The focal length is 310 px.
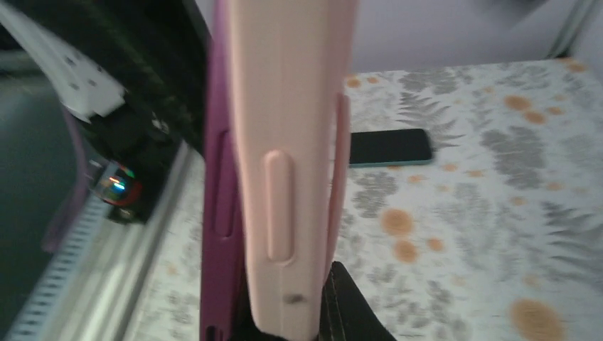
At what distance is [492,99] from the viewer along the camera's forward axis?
0.53 meters

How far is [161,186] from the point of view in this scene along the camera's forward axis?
0.48 metres

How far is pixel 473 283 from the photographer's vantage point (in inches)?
13.52

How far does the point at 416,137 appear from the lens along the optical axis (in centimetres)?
47.9

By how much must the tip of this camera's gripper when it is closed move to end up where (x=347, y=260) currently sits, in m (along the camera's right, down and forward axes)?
(0.053, 0.074, 0.283)

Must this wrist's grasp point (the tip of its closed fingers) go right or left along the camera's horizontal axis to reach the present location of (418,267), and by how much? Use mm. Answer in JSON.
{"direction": "right", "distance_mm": 136}

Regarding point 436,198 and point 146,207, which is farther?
point 146,207

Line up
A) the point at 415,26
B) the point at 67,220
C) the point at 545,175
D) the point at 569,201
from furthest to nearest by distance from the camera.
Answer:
the point at 415,26 → the point at 67,220 → the point at 545,175 → the point at 569,201

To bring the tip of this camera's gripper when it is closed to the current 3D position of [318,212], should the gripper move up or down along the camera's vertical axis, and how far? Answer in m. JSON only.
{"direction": "up", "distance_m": 0.028}

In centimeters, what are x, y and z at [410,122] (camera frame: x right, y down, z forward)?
(18.2, -8.6, 51.5)

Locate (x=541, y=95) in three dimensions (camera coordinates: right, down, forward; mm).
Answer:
(412, -134, 521)

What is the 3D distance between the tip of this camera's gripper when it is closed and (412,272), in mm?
304

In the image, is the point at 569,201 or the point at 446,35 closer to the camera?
the point at 569,201

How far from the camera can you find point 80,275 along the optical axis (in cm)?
40.3

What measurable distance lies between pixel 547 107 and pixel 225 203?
2.043ft

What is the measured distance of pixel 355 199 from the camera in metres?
0.43

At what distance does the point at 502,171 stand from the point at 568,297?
0.570 feet

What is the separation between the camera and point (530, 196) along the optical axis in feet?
1.32

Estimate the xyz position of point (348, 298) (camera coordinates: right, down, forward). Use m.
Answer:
(0.010, 0.028, 0.069)

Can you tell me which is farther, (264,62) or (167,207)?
(167,207)

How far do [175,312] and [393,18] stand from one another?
616mm

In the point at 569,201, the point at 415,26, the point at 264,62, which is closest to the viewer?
the point at 264,62

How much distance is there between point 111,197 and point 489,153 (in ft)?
1.83

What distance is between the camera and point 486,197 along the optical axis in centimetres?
41.0

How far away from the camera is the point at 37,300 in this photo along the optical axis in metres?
0.39

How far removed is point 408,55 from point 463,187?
351 mm

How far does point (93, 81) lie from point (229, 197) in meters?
0.39
